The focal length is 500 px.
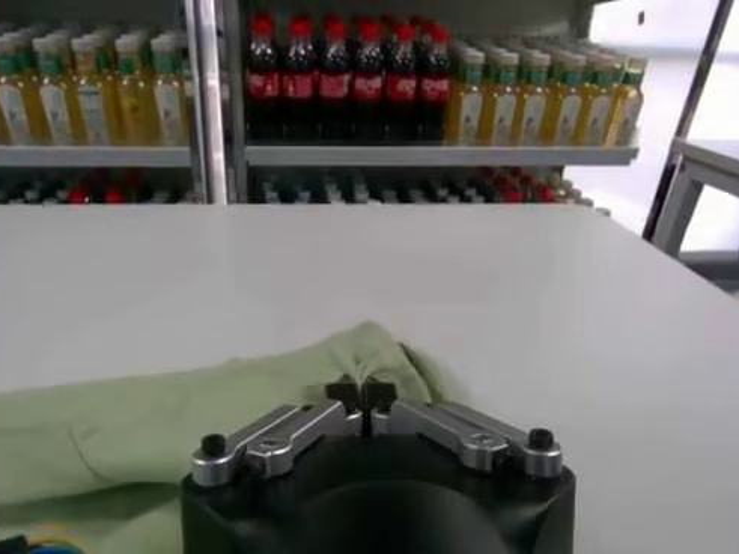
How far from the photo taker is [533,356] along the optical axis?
1.095 feet

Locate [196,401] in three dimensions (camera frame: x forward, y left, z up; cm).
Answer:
(27.2, 9.6, -6.9)

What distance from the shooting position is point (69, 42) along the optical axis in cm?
94.8

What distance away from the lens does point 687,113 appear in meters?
1.045

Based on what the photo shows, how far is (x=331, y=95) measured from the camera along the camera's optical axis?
1.019 meters

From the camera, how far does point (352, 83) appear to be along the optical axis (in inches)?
40.27

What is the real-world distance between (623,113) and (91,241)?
1.117 meters

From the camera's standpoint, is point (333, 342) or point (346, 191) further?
point (346, 191)

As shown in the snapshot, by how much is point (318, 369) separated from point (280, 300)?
9.1 cm

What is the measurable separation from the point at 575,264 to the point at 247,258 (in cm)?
29.4

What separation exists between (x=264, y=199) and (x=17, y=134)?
518 millimetres

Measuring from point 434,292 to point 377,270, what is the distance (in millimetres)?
56

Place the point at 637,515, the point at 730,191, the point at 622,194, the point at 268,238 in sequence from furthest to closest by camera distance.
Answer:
the point at 622,194
the point at 730,191
the point at 268,238
the point at 637,515

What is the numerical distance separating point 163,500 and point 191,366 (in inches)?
3.48

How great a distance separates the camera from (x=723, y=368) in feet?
1.096

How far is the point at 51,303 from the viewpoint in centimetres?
34.9

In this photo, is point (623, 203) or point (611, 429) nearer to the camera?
point (611, 429)

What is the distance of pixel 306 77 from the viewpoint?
99.9cm

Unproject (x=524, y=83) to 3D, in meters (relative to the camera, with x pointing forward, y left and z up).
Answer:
(1.079, -0.329, 0.412)

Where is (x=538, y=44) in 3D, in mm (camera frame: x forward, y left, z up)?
(1223, -406, 561)

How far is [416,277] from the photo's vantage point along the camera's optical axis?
420 millimetres

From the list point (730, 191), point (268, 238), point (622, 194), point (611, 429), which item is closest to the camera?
point (611, 429)

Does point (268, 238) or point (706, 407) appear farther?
point (268, 238)
